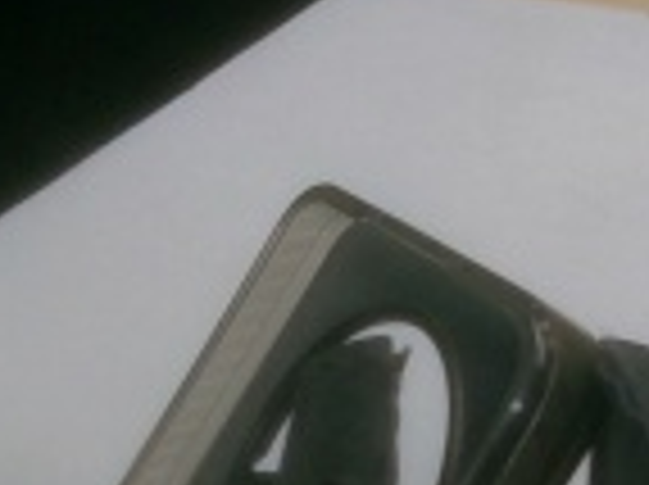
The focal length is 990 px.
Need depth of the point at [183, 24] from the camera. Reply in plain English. The depth of the point at [183, 24] is 108.5 cm.
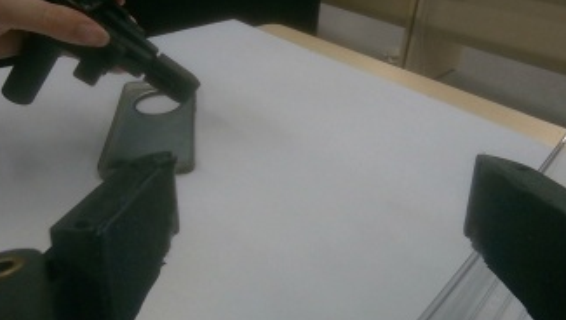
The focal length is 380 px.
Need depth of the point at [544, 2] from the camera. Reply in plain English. The depth of the point at [544, 2] is 133.5 cm.
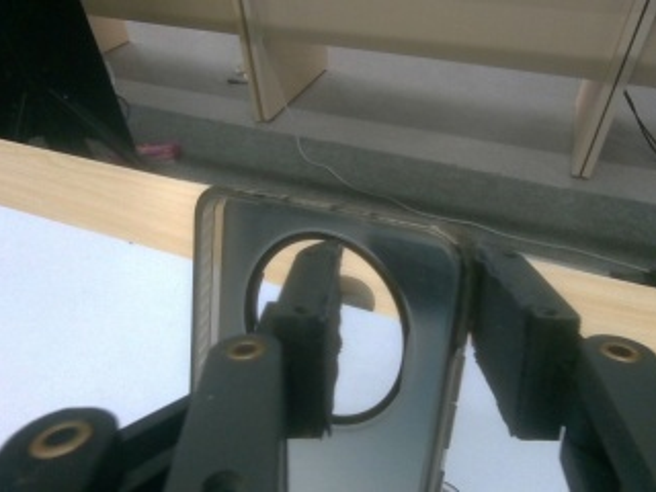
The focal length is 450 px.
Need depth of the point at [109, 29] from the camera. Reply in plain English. The depth of the point at [109, 29] is 240.4 cm.
